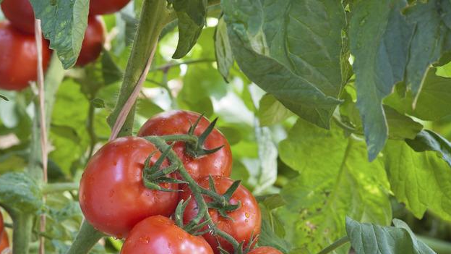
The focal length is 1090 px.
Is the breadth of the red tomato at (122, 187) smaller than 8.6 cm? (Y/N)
Y

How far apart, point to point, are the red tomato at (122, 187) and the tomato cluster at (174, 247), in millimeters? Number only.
55

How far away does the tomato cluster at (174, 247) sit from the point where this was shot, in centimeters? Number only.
69.7

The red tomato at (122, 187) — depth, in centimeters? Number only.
71.6

